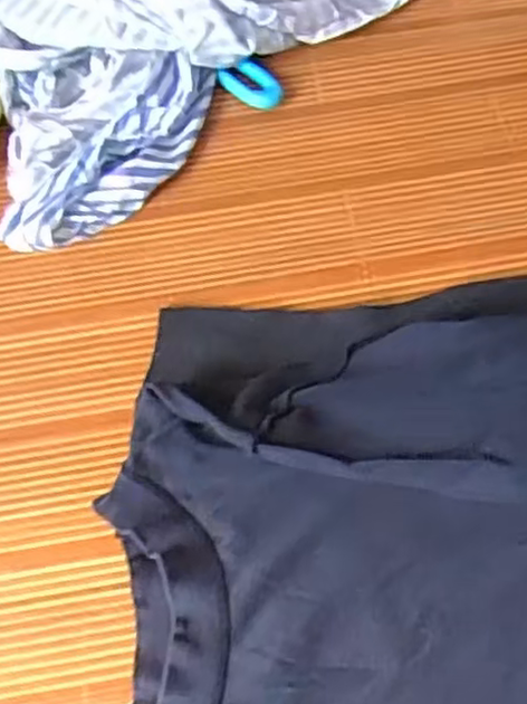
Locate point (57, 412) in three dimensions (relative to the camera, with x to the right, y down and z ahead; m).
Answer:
(-0.144, 0.043, 0.540)

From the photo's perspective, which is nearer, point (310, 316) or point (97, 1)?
point (310, 316)

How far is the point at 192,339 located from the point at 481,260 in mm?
222

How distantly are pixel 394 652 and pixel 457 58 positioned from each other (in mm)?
508

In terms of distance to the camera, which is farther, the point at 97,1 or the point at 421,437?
the point at 97,1

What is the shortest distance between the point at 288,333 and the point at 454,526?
0.572 feet

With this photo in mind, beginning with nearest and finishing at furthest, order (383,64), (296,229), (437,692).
(437,692) → (296,229) → (383,64)

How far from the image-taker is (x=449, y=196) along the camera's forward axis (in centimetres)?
60.2

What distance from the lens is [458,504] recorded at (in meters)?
0.467

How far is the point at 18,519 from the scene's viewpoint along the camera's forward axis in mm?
505

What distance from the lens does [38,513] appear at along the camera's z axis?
0.507m

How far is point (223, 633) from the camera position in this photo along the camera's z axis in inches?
17.67

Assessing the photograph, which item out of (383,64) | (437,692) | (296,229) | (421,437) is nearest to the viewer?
(437,692)

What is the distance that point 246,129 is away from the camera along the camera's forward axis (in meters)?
0.654

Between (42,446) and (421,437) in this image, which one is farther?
(42,446)

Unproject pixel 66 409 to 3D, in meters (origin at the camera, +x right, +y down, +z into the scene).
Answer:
(-0.138, 0.040, 0.541)

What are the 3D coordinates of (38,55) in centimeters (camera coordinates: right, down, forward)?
(-18.4, -24.4, 63.7)

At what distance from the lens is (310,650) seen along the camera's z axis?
0.442 meters

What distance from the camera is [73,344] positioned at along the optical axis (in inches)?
22.18

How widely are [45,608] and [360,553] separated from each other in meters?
0.198

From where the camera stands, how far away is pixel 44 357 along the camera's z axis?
1.841ft

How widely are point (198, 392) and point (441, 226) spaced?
236 millimetres

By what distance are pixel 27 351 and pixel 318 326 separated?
0.702 feet
